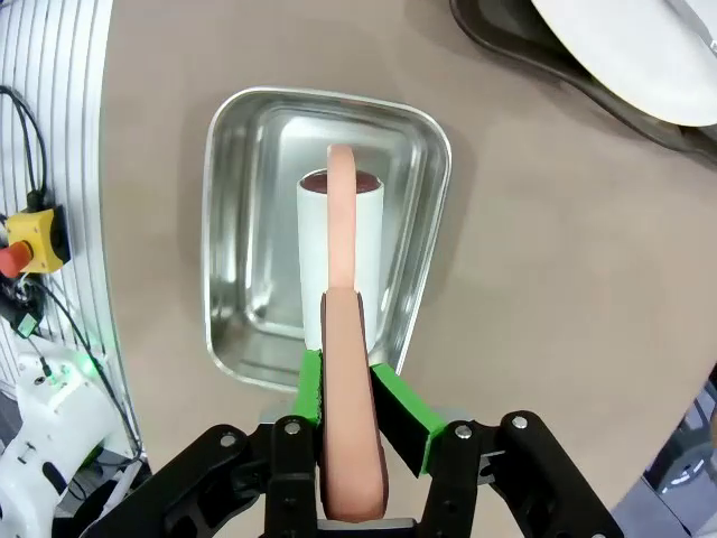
1. How far is it from the pink roller handle at 342,279 over to point 491,241?
143 mm
2. Camera-to-point 76,289 range?
482 mm
3. From this vantage point, how far off is the pink roller handle at 342,279?
169 mm
4. Tell me the distance from the camera to point 205,256.
224 mm
